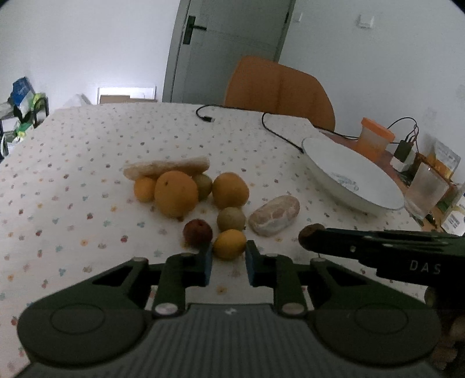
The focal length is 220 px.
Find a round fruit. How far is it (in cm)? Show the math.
Location: (230, 218)
Opposite edges: (216, 220), (245, 218)
Size in the image = √((245 − 216)² + (220 − 218)²) = 29 px
Physical size ≈ 2.5 cm
Distance = focal length × physical size ÷ size in the image = 220 × 2.5 ÷ 29 = 19.0 cm
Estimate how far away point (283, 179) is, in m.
0.29
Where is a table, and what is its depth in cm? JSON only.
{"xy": [87, 162], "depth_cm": 22.8}
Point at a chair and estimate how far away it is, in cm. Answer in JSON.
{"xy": [279, 89], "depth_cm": 74.7}
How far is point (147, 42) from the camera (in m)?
1.19
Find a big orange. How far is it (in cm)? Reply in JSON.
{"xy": [176, 193], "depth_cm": 18.1}
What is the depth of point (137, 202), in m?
0.20
